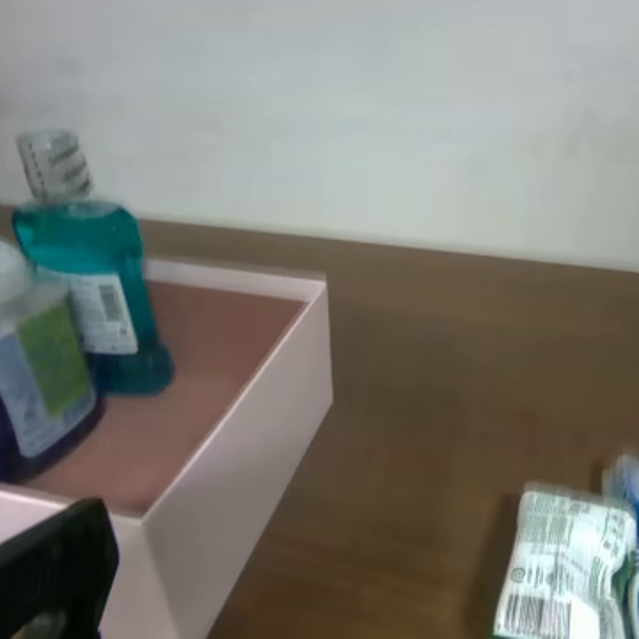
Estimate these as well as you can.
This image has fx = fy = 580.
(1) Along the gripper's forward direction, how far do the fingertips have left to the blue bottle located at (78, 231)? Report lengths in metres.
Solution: 0.243 m in the pointing direction.
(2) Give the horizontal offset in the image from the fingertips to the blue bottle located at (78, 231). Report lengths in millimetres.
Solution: Best guess: 179 mm to the left.
